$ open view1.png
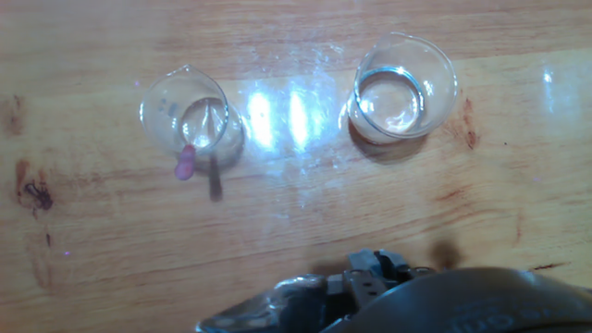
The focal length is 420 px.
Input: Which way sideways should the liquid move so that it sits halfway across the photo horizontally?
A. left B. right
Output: B
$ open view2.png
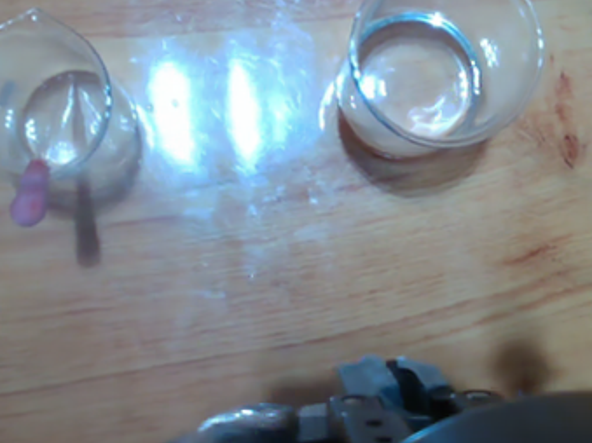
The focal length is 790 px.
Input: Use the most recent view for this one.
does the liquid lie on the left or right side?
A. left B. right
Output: A
